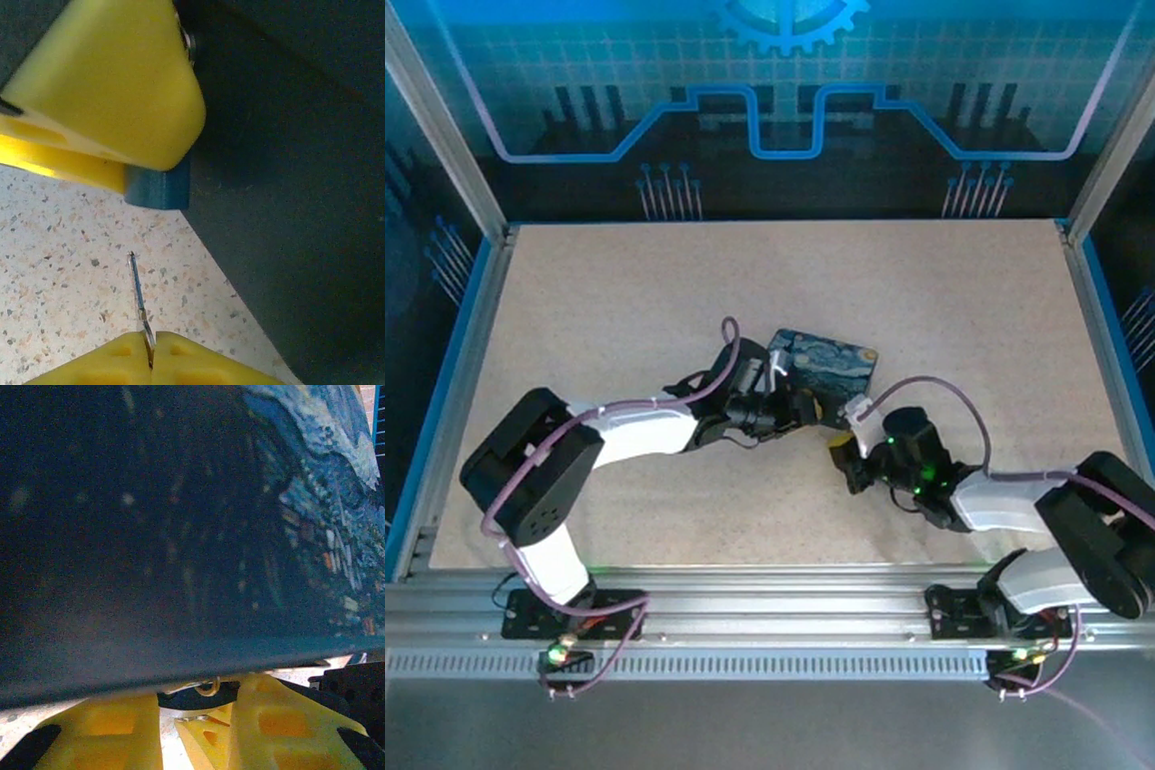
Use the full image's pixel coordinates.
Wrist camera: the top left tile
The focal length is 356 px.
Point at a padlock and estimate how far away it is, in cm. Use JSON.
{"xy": [159, 188], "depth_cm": 8.5}
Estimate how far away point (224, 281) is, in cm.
14.0
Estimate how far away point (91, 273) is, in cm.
15.3
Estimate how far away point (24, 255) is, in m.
0.163
